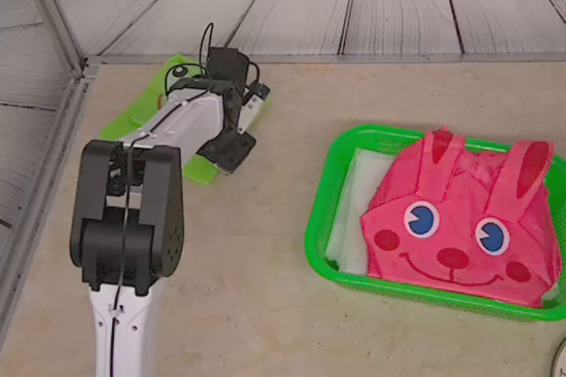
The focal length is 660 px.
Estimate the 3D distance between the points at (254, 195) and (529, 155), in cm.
43.1
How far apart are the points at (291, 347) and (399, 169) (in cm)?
28.8
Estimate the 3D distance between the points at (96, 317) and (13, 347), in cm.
36.7
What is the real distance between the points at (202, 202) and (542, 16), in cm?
68.9
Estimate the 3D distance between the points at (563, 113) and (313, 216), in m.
0.513
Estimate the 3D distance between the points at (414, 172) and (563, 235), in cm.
22.7
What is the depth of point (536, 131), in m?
1.128
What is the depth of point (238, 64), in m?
0.935
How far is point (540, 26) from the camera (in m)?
1.223
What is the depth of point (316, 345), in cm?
88.7
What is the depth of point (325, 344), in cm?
88.8
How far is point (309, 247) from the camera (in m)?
0.894
